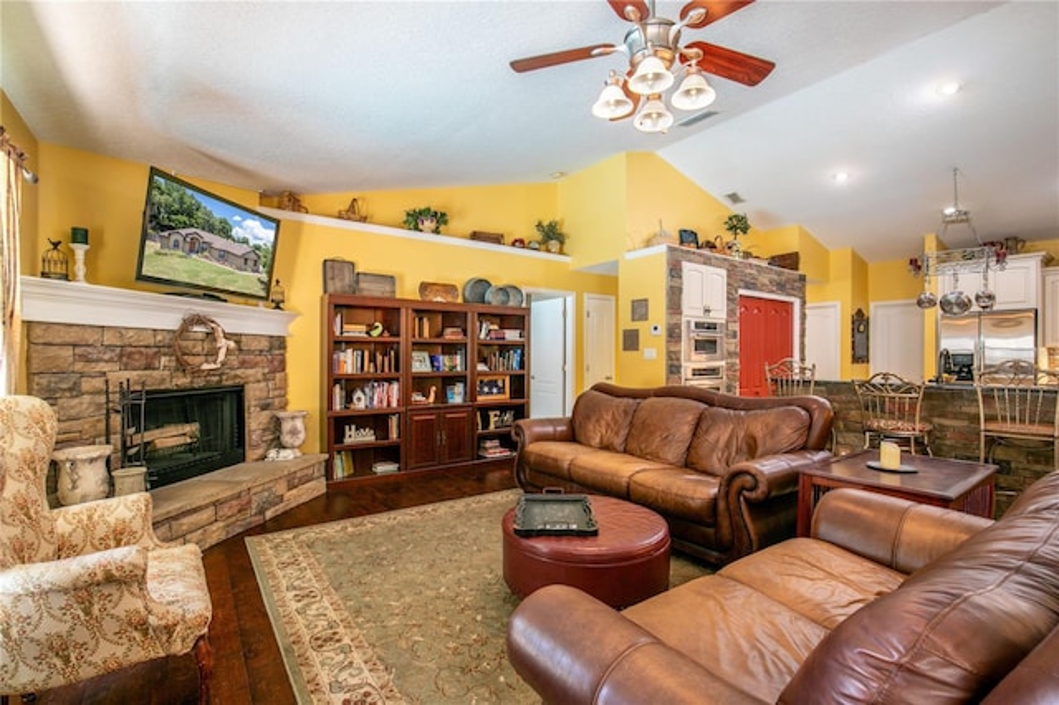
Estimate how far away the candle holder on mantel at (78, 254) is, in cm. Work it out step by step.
Edge pixels: (79, 226), (79, 282)
Real size ≈ 34.2 cm
Apparent size = 282 − 226 = 56 px
Focal length ≈ 490 px
Depth = focal length × real size / apparent size = 490 × 34.2 / 56 = 299.2 cm
